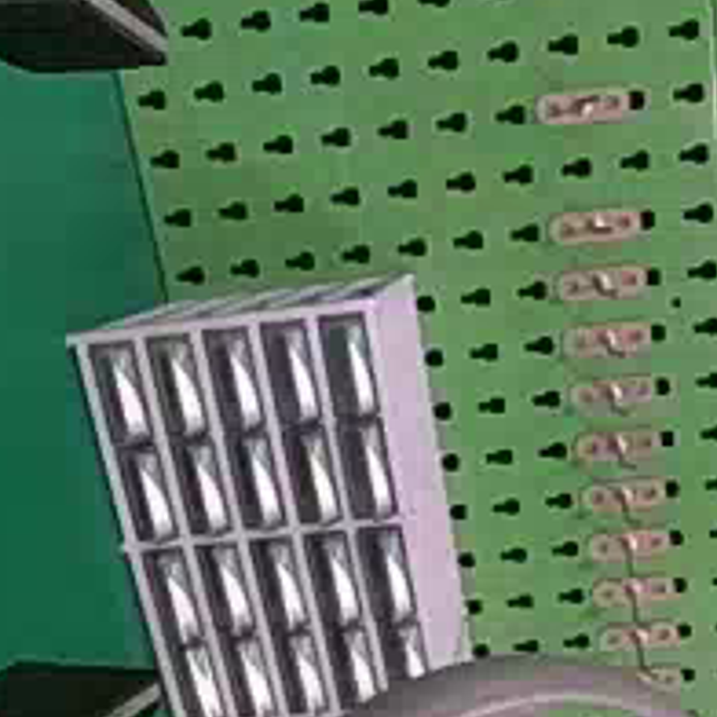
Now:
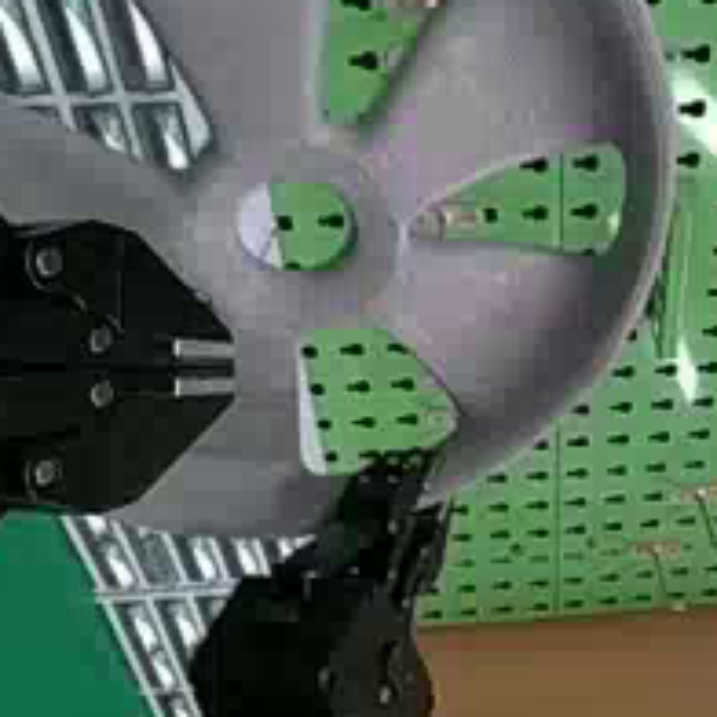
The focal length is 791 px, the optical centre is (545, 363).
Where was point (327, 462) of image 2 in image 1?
out of view
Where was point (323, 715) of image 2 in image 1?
out of view
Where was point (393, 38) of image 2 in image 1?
[579, 428]
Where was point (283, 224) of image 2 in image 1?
[471, 606]
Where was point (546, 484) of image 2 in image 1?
out of view
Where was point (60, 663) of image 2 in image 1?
out of view
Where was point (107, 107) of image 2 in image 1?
[334, 534]
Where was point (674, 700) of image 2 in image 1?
out of view
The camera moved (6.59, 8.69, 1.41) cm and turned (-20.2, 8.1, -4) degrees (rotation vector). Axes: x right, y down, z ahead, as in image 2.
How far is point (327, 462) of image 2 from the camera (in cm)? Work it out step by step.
Match in image 1: out of view, so can't triangulate
Depth ≈ 93.5 cm
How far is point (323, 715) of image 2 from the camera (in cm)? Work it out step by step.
Match in image 1: out of view, so can't triangulate
Depth ≈ 25.1 cm
